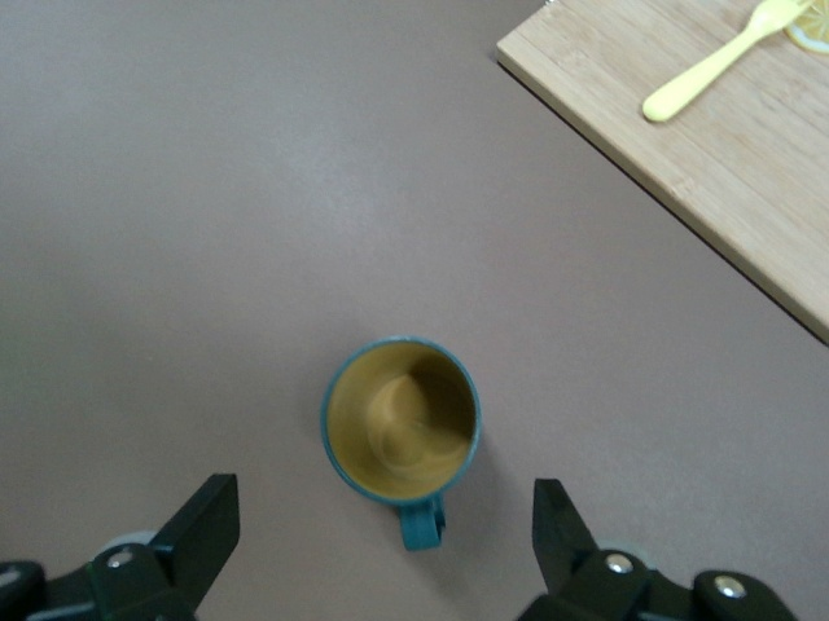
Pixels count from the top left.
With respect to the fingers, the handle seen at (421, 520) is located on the right.
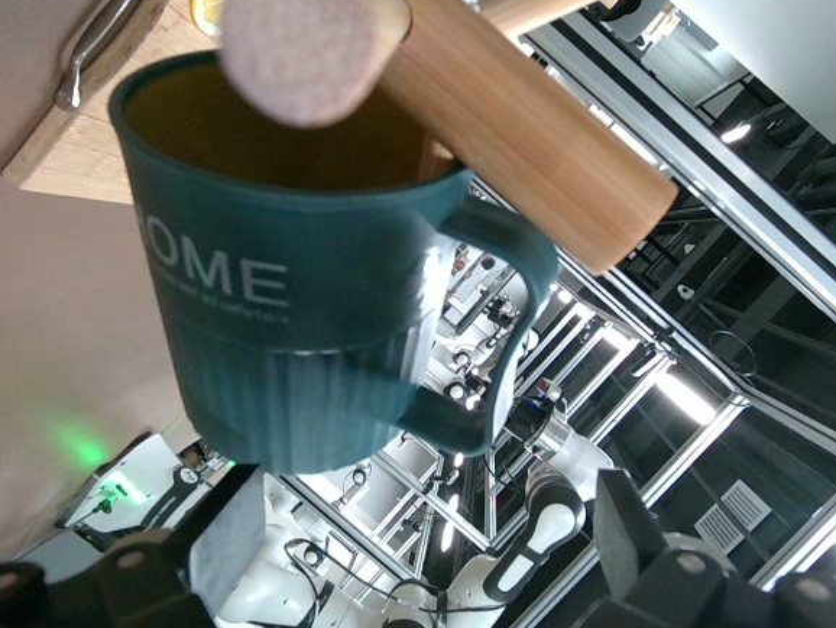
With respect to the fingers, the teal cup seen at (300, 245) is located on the left.
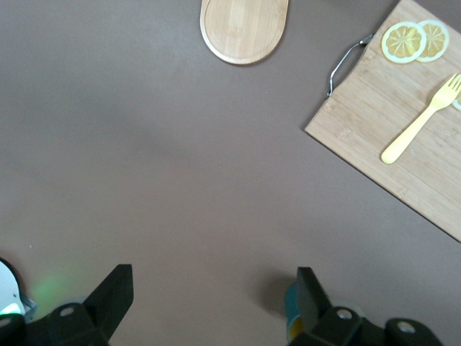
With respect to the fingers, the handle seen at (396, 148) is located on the right.
